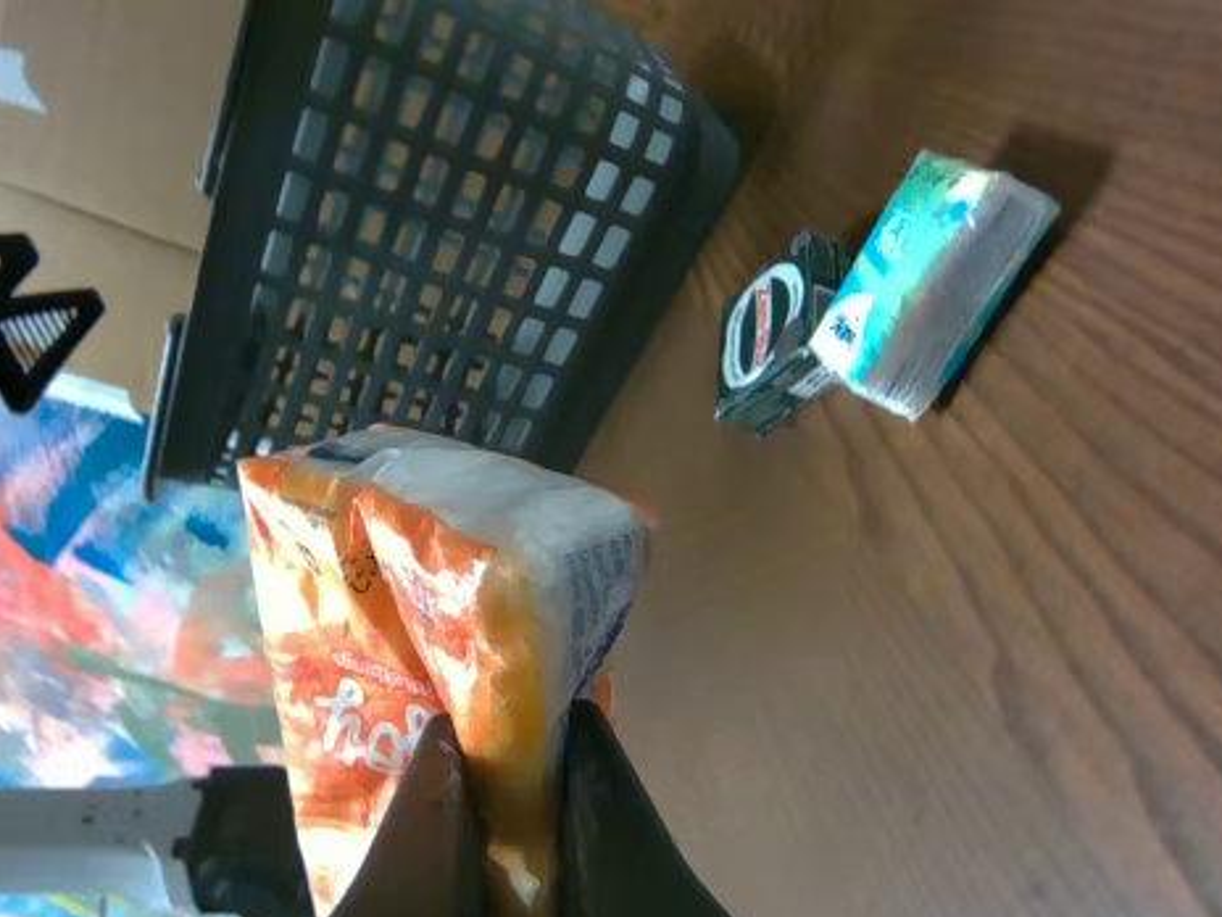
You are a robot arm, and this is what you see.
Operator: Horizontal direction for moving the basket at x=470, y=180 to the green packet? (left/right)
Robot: Right.
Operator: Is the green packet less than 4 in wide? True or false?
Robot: True.
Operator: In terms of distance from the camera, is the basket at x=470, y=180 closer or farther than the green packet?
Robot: Farther.
